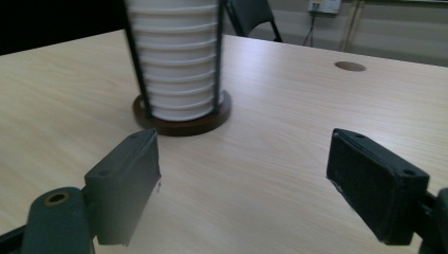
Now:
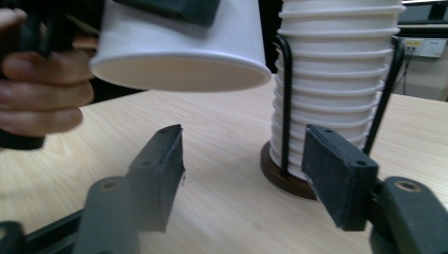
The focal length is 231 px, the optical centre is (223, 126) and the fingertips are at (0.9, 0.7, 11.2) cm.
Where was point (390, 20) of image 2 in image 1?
out of view
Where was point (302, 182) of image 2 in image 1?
[169, 123]
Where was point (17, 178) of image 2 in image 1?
out of view
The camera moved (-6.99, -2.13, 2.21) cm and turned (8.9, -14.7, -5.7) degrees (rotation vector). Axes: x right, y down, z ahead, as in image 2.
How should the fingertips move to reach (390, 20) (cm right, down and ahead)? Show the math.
Same point in image 1: out of view, so can't triangulate
Depth ≈ 15.3 cm
Right of the camera ≈ 11.2 cm
Down from the camera ≈ -7.1 cm
From the fingertips = (right, down, depth) - fingertips = (11.2, -7.1, 15.3) - (0.9, 0.7, 11.2) = (10.3, -7.8, 4.1) cm
Between the fingers? no
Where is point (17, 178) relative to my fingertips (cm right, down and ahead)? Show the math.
Same point in image 1: out of view, so can't triangulate
Depth ≈ 23.7 cm
Right of the camera ≈ -21.4 cm
Down from the camera ≈ 5.4 cm
From the fingertips = (right, down, depth) - fingertips = (-21.4, 5.4, 23.7) - (0.9, 0.7, 11.2) = (-22.3, 4.7, 12.5) cm
Between the fingers? no
